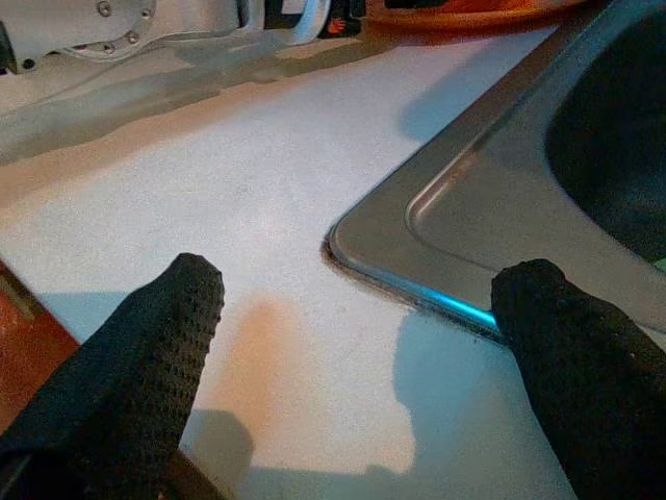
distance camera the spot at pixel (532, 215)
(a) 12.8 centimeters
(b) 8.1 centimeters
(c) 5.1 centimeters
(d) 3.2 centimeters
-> a
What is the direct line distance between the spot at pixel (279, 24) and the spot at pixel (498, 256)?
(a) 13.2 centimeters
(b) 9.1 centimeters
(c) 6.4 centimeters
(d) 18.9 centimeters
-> d
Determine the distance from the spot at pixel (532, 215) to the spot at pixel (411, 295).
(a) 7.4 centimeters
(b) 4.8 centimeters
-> b
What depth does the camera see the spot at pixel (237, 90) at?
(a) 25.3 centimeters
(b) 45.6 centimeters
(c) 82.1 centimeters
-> a
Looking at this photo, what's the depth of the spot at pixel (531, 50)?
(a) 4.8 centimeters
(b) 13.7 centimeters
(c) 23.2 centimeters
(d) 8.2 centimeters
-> c
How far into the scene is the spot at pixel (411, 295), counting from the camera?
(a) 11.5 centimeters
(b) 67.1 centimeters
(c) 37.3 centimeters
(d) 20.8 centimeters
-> a
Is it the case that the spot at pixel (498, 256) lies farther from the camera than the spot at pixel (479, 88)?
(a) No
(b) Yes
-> a
